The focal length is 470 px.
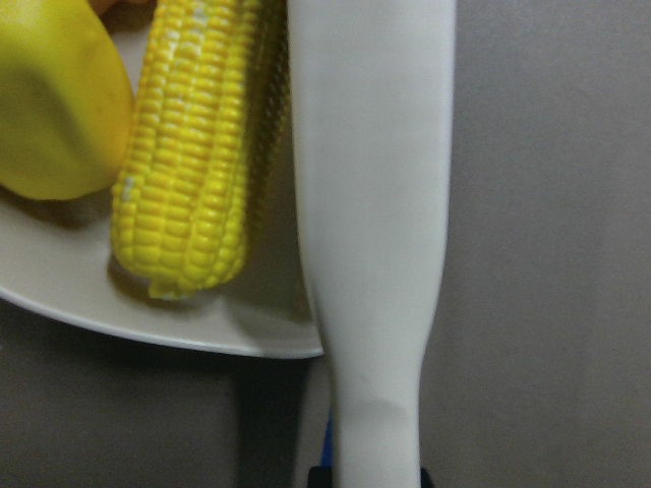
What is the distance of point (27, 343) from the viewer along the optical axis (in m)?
0.20

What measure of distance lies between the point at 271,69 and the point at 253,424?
14.7cm

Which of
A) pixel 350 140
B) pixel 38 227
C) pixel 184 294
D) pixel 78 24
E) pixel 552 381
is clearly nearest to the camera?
pixel 350 140

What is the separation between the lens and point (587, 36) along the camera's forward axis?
194mm

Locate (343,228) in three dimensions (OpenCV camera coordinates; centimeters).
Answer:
(0.4, -0.3, 11.5)

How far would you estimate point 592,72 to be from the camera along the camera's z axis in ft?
0.64

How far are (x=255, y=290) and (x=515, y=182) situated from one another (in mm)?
118

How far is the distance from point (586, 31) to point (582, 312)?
4.66 inches

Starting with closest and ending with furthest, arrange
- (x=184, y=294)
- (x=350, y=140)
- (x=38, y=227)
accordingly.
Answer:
(x=350, y=140) < (x=184, y=294) < (x=38, y=227)

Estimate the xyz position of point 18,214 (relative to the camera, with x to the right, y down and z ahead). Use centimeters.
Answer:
(-12.0, -1.1, 18.3)

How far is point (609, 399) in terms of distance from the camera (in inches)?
8.12

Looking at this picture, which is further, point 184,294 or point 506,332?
point 506,332

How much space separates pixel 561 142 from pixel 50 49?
7.39 inches

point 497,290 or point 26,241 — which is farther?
point 497,290

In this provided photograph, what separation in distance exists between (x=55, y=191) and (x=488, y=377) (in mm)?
185

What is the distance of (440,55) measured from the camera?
11.0cm

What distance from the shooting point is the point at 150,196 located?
0.15 m

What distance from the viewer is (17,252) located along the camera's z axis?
174mm

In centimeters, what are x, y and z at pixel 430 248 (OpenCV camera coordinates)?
(2.6, 0.2, 11.6)

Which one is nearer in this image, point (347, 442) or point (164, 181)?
point (347, 442)

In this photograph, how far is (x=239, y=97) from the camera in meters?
0.15

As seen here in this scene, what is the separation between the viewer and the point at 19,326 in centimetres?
20.4

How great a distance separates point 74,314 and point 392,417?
0.371ft
